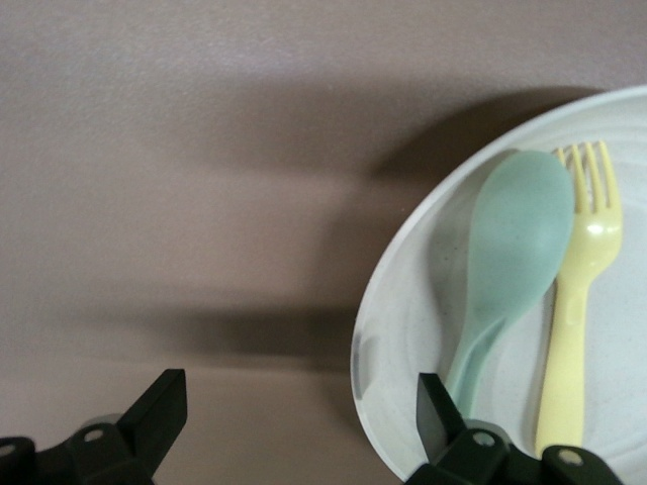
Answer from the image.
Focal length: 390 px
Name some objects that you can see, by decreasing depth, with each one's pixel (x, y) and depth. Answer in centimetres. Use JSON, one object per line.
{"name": "white plate", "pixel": [408, 322], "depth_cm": 17.3}
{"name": "yellow plastic fork", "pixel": [595, 239], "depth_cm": 14.9}
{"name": "green plastic spoon", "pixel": [521, 225], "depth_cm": 13.7}

